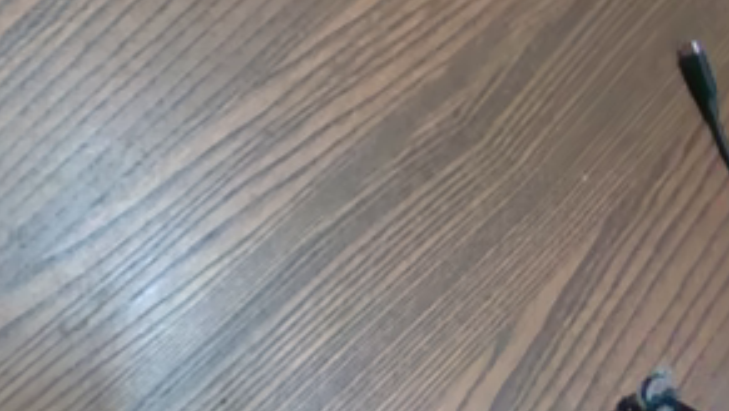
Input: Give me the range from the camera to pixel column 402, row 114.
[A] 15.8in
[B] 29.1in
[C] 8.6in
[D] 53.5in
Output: A
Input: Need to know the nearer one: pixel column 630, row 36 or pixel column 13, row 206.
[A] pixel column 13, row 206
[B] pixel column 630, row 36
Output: A
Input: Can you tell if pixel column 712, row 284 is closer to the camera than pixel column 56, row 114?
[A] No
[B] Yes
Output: A
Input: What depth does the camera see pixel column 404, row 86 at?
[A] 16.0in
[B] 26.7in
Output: A
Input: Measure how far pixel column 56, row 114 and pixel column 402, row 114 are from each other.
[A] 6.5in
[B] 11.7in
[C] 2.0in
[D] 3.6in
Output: A
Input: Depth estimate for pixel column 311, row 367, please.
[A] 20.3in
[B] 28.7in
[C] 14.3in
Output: C
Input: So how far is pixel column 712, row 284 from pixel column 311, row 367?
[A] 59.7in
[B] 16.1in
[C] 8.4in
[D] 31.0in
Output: C
